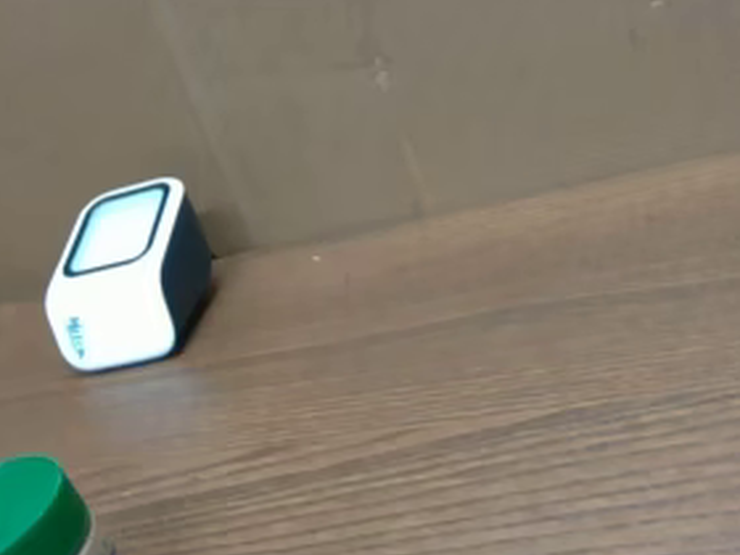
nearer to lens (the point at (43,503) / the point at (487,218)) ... the point at (43,503)
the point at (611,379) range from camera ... 411 millimeters
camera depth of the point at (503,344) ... 467 millimeters
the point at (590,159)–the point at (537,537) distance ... 338 millimeters
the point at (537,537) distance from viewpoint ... 341 millimeters
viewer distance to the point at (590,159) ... 607 millimeters
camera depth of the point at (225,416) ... 498 millimeters
